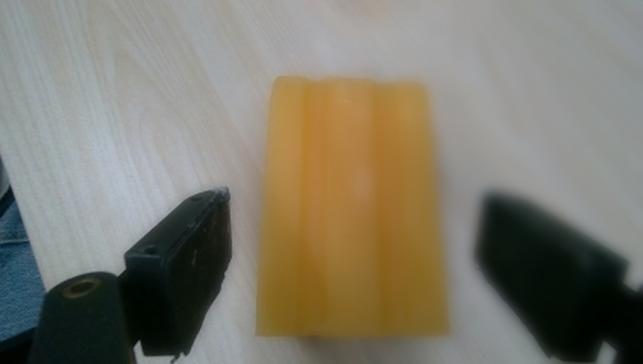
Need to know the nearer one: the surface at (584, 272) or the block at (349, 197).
the surface at (584, 272)
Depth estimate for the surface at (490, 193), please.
0.088 m
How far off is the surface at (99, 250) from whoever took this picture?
0.153 m
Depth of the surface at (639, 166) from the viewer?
0.172 m
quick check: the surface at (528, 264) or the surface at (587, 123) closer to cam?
the surface at (528, 264)
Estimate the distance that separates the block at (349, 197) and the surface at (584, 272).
0.082 m
